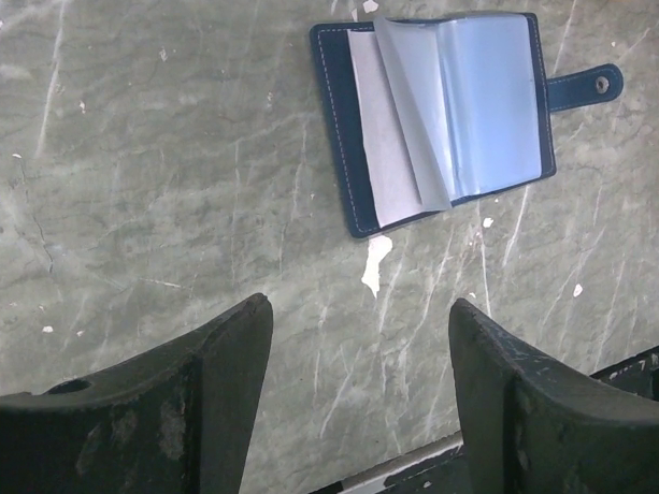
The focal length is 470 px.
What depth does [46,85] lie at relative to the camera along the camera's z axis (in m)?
0.187

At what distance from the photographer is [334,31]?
0.724 feet

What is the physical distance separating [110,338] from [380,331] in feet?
0.438

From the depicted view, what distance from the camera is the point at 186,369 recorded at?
8.9cm

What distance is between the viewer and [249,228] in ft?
0.738

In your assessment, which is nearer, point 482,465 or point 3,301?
point 482,465

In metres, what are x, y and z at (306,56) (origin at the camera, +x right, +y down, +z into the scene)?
(-0.010, -0.092, 0.226)

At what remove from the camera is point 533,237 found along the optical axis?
0.995 ft

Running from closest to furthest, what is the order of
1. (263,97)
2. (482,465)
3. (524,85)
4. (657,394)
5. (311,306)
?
1. (482,465)
2. (263,97)
3. (311,306)
4. (524,85)
5. (657,394)

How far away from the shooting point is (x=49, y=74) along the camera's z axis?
18.7cm

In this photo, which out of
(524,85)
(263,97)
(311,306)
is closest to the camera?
(263,97)

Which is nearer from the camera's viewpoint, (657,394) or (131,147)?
(131,147)

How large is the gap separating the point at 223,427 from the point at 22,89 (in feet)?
0.511

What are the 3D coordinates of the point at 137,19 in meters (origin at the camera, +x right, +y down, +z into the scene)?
(-0.078, -0.092, 0.196)

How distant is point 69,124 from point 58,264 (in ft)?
0.183

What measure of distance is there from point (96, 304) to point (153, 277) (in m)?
0.024

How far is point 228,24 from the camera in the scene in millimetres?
210

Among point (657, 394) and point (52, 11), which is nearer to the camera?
point (52, 11)

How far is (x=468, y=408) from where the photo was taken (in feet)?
0.370

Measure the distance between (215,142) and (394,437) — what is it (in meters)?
0.194

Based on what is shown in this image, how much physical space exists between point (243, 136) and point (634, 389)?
14.97 inches

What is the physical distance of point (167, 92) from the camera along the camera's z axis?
0.669ft

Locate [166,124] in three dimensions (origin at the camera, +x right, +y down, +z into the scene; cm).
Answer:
(-6.9, -5.2, 20.5)
